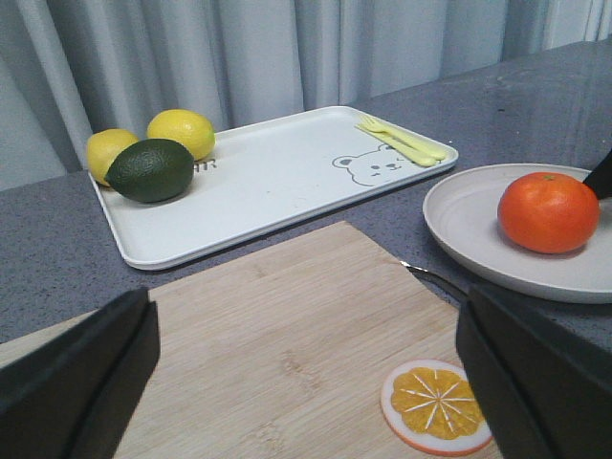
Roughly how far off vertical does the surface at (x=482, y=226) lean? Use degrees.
85

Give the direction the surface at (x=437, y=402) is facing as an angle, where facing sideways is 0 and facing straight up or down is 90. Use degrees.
84

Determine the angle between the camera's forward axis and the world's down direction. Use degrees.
58

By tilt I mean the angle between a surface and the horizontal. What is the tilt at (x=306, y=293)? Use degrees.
1

